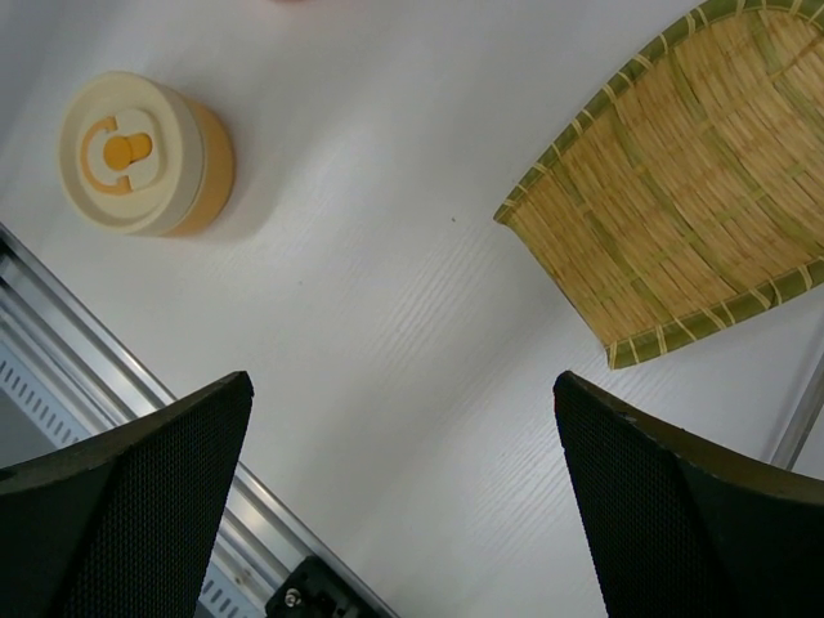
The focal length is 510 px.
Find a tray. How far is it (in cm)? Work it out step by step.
Position in the image: (695, 192)
Opposite edges: (626, 67), (803, 293)
Size in the image = sqrt((803 - 626)^2 + (293 - 67)^2) = 287 px
Physical size: about 16.4 cm
Distance from the camera = focal length * physical size / size in the image = 510 * 16.4 / 287 = 29.1 cm
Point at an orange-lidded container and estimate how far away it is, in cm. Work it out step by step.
Position in the image: (135, 152)
Opposite edges: (116, 232), (173, 90)
Size in the image = sqrt((173 - 116)^2 + (232 - 90)^2) = 153 px
Physical size: about 11.1 cm
Distance from the camera = focal length * physical size / size in the image = 510 * 11.1 / 153 = 37.0 cm
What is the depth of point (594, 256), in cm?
32.0
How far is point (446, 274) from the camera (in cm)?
36.9
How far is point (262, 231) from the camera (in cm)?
40.7
